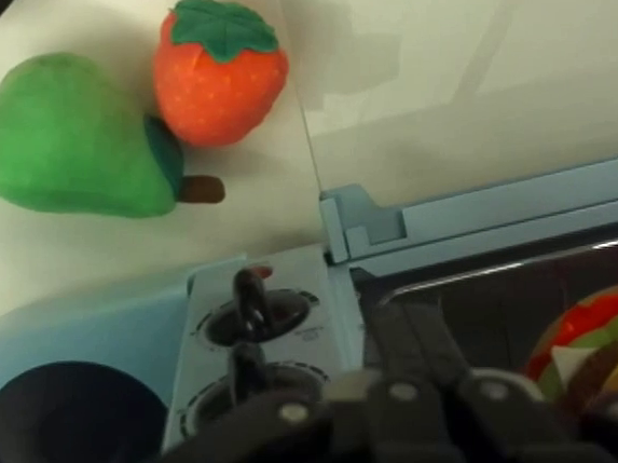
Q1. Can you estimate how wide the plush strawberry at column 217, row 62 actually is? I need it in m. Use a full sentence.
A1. The plush strawberry at column 217, row 62 is approximately 0.05 m in width.

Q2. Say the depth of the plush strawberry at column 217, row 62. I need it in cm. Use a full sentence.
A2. The distance between the lens and the plush strawberry at column 217, row 62 is 28 cm.

